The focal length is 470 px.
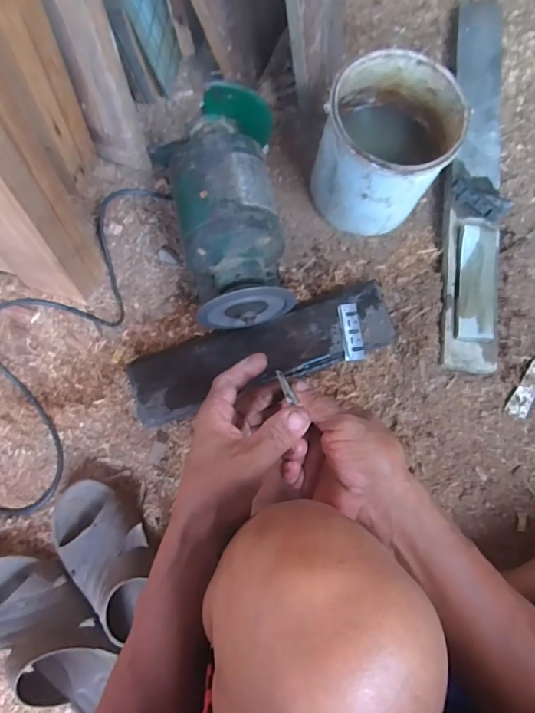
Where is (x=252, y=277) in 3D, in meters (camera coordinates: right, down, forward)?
(-0.018, -0.095, 0.567)

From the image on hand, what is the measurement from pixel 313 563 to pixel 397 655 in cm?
5.1

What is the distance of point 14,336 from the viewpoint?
70.0cm

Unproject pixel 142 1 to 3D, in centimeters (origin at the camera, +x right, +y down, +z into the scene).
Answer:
(-18.2, -51.6, 68.0)

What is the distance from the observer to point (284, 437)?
0.341m

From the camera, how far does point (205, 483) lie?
341 mm

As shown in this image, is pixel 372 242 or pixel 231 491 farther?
pixel 372 242

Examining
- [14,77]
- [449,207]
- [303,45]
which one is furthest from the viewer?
[449,207]

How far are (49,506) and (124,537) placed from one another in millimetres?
132

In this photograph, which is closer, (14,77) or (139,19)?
(14,77)

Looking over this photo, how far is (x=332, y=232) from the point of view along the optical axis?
2.459ft

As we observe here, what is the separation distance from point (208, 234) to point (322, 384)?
26.6cm

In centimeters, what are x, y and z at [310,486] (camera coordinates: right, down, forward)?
(3.9, 11.7, 42.0)

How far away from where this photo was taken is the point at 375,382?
68.8 centimetres

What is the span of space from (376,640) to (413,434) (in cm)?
48.8

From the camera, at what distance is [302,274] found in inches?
28.41

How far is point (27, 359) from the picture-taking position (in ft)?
2.278

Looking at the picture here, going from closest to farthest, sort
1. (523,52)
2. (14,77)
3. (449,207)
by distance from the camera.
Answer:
1. (14,77)
2. (449,207)
3. (523,52)

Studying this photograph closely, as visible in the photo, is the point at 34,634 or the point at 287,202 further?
the point at 287,202

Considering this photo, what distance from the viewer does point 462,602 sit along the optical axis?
33.5cm

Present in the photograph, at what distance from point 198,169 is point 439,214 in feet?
1.358

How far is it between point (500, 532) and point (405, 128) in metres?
0.595

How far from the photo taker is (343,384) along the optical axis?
680mm
